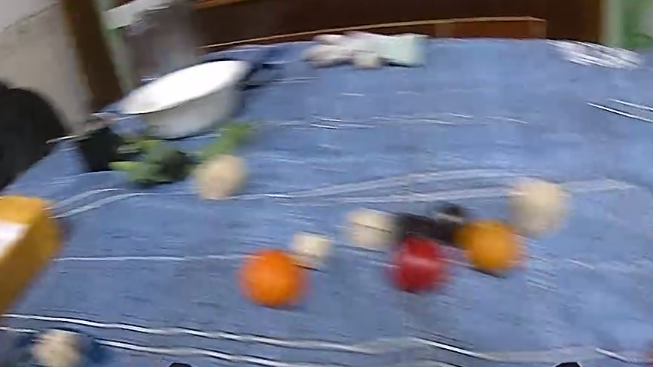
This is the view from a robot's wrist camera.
Check whether the width of the red tomato-like fruit at (416, 268) is under 1.6 in. Answer yes or no.
Answer:
Yes.
